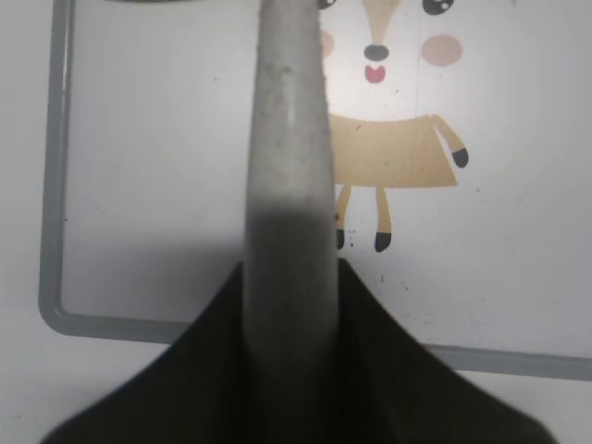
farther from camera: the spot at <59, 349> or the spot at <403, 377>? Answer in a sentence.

That would be the spot at <59, 349>.

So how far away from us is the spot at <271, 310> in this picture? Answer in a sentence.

I'd estimate 8.3 centimetres.

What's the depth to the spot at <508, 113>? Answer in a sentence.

I'd estimate 15.0 centimetres.

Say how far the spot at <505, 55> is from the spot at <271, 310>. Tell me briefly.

Approximately 11.9 centimetres.

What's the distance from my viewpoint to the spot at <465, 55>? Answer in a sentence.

I'd say 15.0 centimetres.

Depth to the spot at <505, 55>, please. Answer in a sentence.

The depth is 14.9 centimetres.

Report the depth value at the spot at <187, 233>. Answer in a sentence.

I'd estimate 16.0 centimetres.

